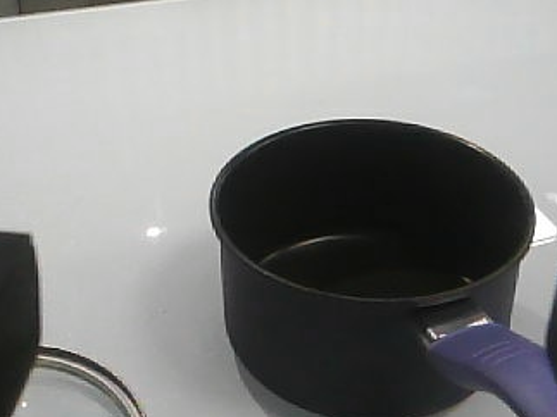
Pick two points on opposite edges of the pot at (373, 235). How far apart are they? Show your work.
Physical size: about 14.2 cm
Edges: (241, 361), (513, 299)
Size in pixels = sqrt((513 - 241)^2 + (361 - 299)^2) = 279 px
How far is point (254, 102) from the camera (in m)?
0.735
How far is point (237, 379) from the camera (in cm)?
45.2
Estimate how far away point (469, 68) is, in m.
0.798
